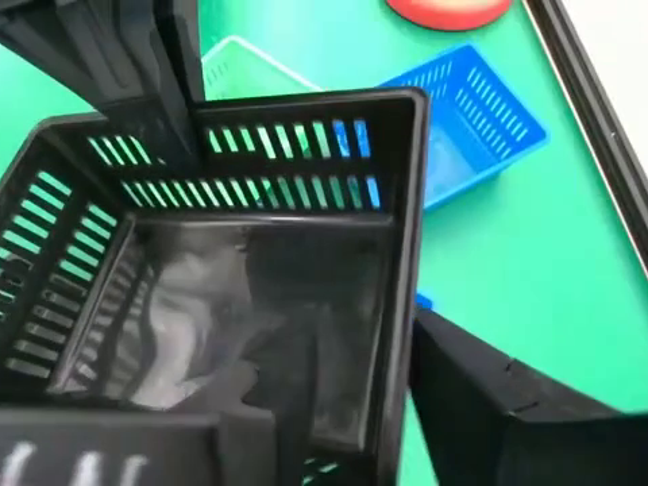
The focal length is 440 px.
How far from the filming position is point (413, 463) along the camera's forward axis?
12.23 inches

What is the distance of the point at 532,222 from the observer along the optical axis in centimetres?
37.7

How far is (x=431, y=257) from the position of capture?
0.365 m

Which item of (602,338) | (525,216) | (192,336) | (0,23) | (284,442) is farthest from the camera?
(525,216)

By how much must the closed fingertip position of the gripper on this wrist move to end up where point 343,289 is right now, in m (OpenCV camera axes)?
(-0.002, -0.003, 0.049)

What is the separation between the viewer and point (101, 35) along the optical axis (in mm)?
123

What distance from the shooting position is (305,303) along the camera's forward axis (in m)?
0.158

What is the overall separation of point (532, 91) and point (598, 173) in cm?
10.0

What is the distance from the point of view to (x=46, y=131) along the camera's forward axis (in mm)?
163

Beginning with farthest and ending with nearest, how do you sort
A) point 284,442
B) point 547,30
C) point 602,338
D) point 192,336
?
point 547,30
point 602,338
point 192,336
point 284,442

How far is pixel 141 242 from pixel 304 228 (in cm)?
7.5

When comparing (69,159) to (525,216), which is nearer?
(69,159)

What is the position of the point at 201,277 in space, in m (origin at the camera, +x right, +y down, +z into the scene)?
(-0.048, 0.014, 0.172)

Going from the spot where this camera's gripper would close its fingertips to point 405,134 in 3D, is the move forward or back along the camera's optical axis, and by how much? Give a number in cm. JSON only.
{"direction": "forward", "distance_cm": 2.4}

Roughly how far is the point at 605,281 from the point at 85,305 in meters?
0.374

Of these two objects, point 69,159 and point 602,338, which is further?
point 602,338

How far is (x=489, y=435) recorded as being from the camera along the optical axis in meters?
0.064

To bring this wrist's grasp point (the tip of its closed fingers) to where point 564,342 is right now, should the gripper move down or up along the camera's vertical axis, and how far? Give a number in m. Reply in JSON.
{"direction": "down", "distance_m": 0.058}

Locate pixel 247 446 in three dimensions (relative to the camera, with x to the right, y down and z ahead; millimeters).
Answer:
(-7, 20, 42)

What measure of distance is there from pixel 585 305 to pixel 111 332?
34.4 centimetres

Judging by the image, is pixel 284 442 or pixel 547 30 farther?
pixel 547 30

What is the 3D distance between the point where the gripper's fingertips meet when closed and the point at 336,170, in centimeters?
6.1

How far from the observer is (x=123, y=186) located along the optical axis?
183mm

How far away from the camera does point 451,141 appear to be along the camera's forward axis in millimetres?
401

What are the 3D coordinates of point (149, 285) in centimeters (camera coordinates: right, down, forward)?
(-7.3, 1.8, 18.1)

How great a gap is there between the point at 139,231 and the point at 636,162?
401mm

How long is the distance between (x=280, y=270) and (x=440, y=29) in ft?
1.262
